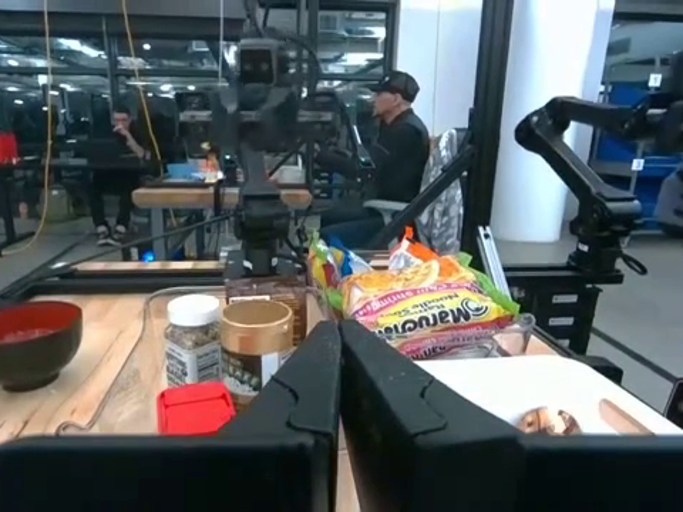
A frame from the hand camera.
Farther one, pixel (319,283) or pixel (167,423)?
pixel (319,283)
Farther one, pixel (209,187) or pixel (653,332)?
pixel (653,332)
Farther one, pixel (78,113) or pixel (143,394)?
pixel (78,113)
